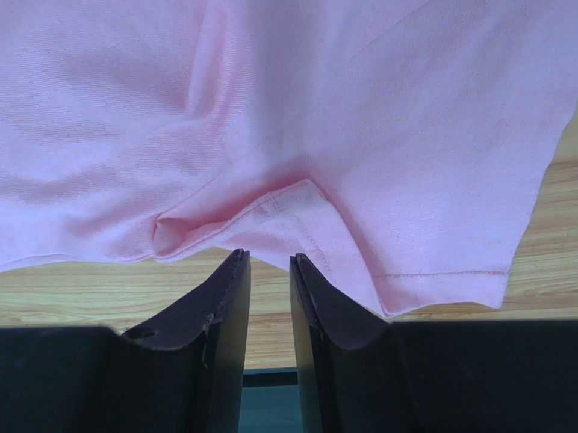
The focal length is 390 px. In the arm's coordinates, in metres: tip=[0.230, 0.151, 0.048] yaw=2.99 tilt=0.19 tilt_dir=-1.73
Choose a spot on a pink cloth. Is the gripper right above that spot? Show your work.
Pink cloth: at (128, 130)
Spot straight below the gripper: (268, 206)
Gap right in the picture ≈ -0.055 m
Gap up in the picture ≈ 0.037 m
Picture right, in the arm's axes = (cos(yaw), sin(yaw)) = (cos(2.99), sin(2.99)) = (-0.989, 0.151)
Picture up, in the arm's axes = (-sin(yaw), cos(yaw)) = (-0.151, -0.989)
Move = gap right × picture right + gap up × picture up = -0.055 × (-0.989, 0.151) + 0.037 × (-0.151, -0.989) = (0.049, -0.045) m
Target = tip + move = (0.230, 0.151) + (0.049, -0.045) = (0.279, 0.106) m
Distance to move = √(0.049² + (-0.045)²) = 0.067 m
Lined up (within 0.02 m)? 0.067 ≥ 0.02, so no
